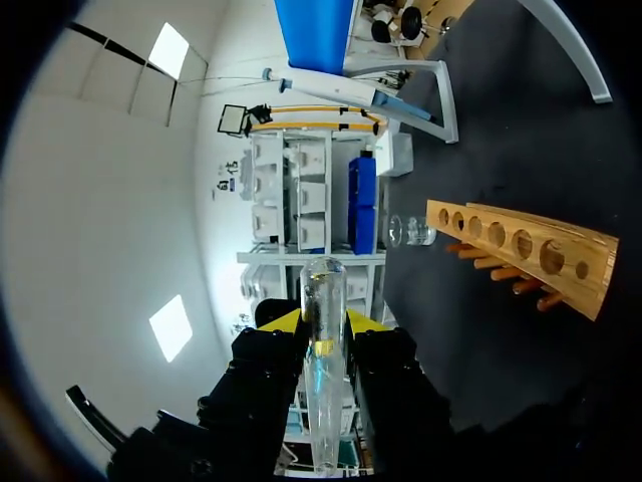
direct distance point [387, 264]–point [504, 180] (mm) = 562
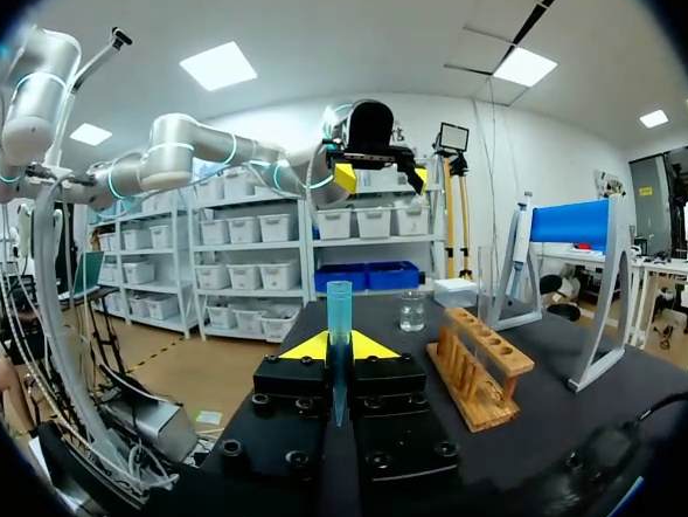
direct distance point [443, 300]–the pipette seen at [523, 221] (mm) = 374
